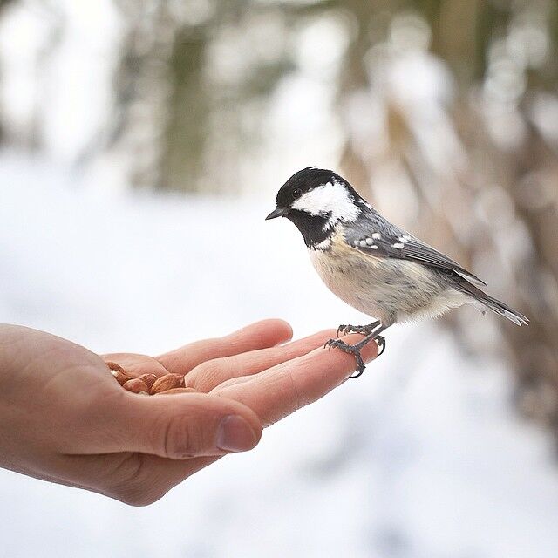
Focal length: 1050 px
The spot at pixel (59, 404) is how far from the camera?
=> about 32 cm
Who is nearer to the camera, the spot at pixel (52, 362) or the small bird?
=> the spot at pixel (52, 362)
Work out how far the spot at pixel (329, 255) is from the camera's viewpoint.
=> about 37 cm
camera to the spot at pixel (20, 347) distance pls
=> about 33 cm
